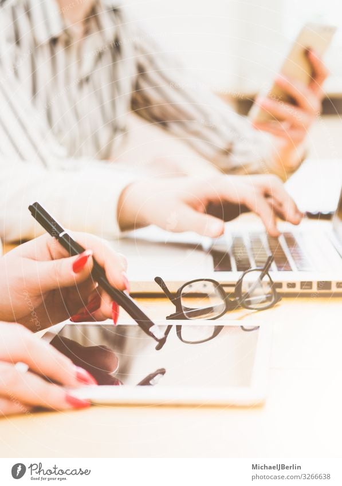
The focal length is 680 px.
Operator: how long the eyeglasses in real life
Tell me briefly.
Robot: It's about 14.7 cm long.
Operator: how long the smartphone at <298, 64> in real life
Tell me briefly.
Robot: It's about 13.5 cm long.
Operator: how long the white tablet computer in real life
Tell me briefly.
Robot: It's about 22.5 cm long.
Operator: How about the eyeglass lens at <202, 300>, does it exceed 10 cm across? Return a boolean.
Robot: False
